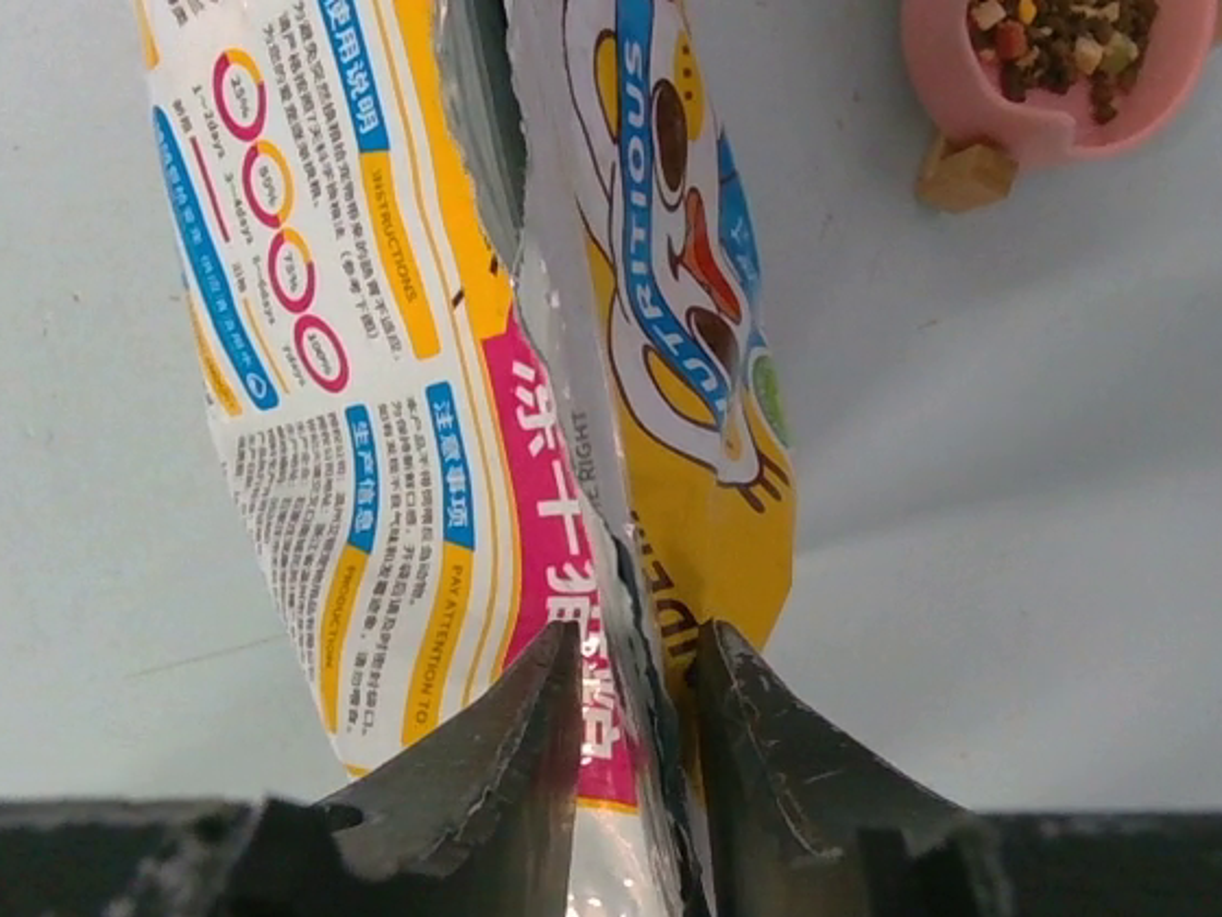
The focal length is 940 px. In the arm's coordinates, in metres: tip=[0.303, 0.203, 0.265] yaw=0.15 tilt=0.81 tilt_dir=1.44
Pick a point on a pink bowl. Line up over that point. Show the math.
Pink bowl: at (1048, 132)
Spot straight below the gripper: (471, 502)
Error right in the image ≈ 0.219 m
Error up in the image ≈ 0.146 m
Image right, in the arm's axes = (cos(yaw), sin(yaw)) = (cos(0.15), sin(0.15)) = (0.989, 0.149)
Image up, in the arm's axes = (-sin(yaw), cos(yaw)) = (-0.149, 0.989)
Move = error right * image right + error up * image up = 0.219 * (0.989, 0.149) + 0.146 * (-0.149, 0.989) = (0.195, 0.177) m
Target = tip + move = (0.303, 0.203) + (0.195, 0.177) = (0.498, 0.380) m
Length of the move = sqrt(0.195^2 + 0.177^2) = 0.263 m
Lined up already (within 0.02 m)? 0.263 >= 0.02, so no
